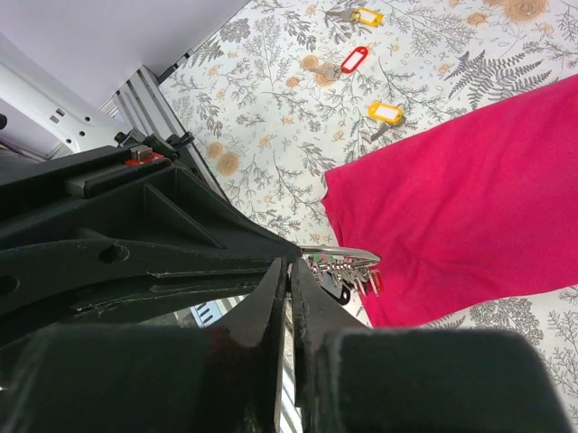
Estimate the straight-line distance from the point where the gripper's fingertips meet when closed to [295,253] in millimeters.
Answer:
14

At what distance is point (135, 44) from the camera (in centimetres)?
66.2

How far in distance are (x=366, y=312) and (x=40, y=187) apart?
0.350 metres

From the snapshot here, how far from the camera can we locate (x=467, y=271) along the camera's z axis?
37.1cm

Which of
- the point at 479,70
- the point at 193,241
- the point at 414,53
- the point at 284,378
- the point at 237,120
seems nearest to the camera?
the point at 284,378

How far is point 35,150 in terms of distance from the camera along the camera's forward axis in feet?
2.326

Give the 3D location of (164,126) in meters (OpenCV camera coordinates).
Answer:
(-0.225, -0.167, 0.624)

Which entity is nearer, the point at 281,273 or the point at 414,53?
the point at 281,273

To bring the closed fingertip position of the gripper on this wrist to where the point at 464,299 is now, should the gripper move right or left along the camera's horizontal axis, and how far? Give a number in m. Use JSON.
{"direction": "right", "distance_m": 0.181}

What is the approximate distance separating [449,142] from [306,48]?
27.9 cm

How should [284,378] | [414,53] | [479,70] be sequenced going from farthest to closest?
[414,53], [479,70], [284,378]

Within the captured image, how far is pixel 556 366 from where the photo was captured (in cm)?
33.9

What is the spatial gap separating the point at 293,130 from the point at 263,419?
492mm

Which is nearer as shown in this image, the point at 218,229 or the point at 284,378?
the point at 284,378

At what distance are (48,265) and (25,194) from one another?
35mm

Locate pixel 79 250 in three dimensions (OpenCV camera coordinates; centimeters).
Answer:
(-7.2, 1.0, 11.9)

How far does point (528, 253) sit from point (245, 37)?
54.4 centimetres

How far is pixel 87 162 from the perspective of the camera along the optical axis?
0.147m

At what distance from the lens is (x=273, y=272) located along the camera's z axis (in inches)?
4.81

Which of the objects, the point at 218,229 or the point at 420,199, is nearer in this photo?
the point at 218,229

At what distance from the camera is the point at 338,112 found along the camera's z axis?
1.656 ft

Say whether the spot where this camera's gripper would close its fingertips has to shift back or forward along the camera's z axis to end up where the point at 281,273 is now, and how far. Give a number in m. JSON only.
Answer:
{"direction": "back", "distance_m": 0.027}

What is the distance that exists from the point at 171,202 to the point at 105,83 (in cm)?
66.8

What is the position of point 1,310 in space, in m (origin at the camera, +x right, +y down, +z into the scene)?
(-0.090, 0.028, 0.108)

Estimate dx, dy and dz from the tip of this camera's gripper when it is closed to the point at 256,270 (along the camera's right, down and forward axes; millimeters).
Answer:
(-15, 3, 7)

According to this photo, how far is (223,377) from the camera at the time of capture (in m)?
0.034

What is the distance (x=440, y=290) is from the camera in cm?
37.5
